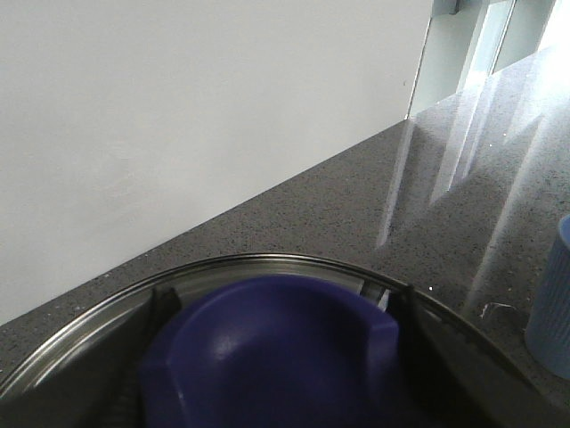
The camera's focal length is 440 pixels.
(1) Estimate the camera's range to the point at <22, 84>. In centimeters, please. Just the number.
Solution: 27.4
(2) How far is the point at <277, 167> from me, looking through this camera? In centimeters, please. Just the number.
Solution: 52.6
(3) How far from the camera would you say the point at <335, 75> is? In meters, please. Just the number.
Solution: 0.536
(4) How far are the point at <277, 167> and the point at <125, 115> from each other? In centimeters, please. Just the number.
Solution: 22.1
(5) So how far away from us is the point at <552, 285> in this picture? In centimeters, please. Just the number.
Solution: 32.0
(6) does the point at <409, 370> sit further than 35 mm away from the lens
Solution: yes
